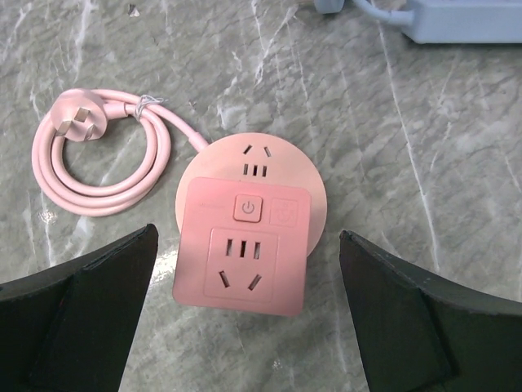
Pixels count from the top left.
To bring the button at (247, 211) to the pale-blue power strip, is the motion to the right or to the left in the image?
=> right
From this view, does the button appear wider than 3 centimetres?
=> no
Benchmarked against the pale-blue power strip, is the button farther or closer from the viewer's standpoint?
=> closer
On the screen, to get to the button, which vertical direction does the pale-blue power strip need to take?
=> down
